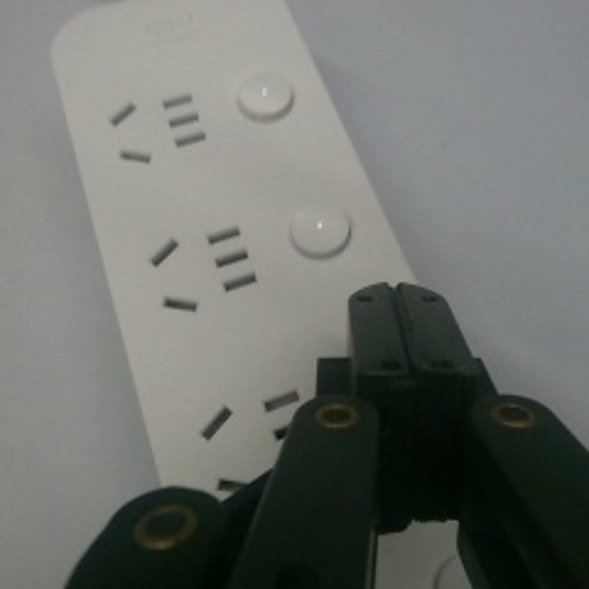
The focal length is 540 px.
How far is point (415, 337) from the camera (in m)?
0.082
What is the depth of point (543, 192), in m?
0.173
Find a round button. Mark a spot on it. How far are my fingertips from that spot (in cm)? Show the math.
Where the fingertips would meet: pixel (377, 325), depth: about 11.2 cm
Round button: pixel (266, 92), depth: about 13.8 cm
Ahead = object depth - fingertip depth = 13.8 - 11.2 = 2.6 cm
Right of the fingertips: about -2.7 cm
Down from the fingertips: about -5.9 cm
Distance = sqrt(ahead^2 + right^2 + down^2) = sqrt(2.6^2 + (-2.7)^2 + (-5.9)^2) = 7.0 cm
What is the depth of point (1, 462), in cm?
13.5
